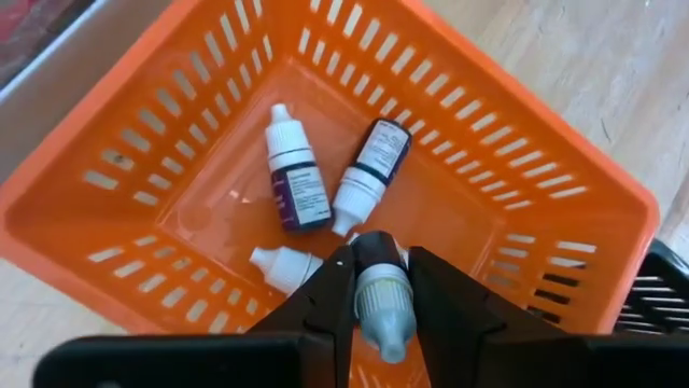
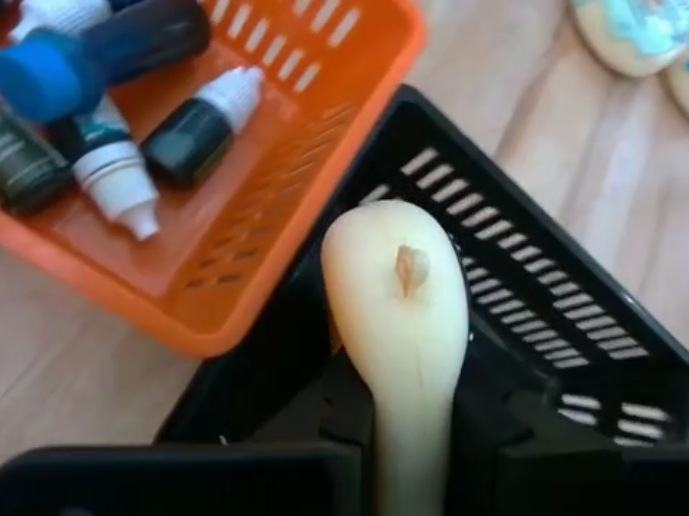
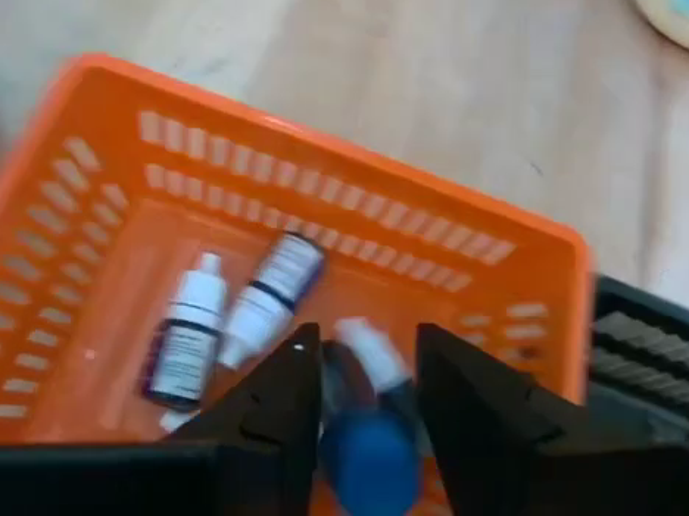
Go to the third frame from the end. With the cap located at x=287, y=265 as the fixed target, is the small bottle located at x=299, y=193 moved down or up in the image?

Down

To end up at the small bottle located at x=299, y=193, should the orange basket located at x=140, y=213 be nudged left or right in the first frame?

Right

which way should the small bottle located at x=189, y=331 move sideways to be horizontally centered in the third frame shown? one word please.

Right

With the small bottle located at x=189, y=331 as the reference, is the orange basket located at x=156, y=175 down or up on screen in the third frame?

Up

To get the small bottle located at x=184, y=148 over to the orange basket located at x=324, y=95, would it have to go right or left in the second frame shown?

Right

